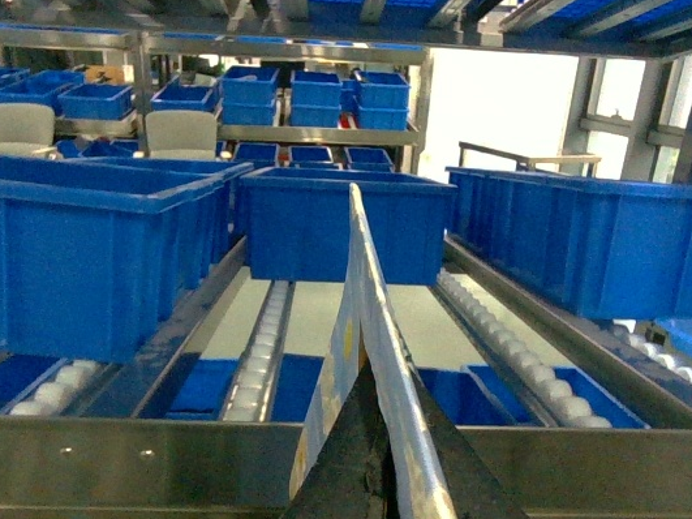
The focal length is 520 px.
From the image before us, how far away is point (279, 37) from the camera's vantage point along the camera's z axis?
1.107m

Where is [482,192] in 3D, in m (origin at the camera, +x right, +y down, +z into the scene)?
(0.269, -0.132, 1.029)

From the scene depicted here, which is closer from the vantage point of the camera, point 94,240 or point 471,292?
point 94,240

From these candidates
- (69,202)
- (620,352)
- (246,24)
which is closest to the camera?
(69,202)

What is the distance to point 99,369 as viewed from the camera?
1.629 ft

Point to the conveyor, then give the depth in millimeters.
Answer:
(256,360), 575 millimeters

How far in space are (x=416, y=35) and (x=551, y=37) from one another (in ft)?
0.988

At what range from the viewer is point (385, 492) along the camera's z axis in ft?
0.258

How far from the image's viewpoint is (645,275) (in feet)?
2.111

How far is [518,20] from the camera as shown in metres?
1.049

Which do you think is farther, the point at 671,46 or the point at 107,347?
the point at 671,46

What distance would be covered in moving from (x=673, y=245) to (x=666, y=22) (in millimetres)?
674

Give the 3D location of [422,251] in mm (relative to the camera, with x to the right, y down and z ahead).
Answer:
(127, -14, 867)

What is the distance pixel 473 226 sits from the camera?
1085 mm

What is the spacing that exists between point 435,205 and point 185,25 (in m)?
0.672

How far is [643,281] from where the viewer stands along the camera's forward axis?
645 mm

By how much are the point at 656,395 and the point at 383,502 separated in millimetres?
514

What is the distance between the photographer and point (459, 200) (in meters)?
1.152
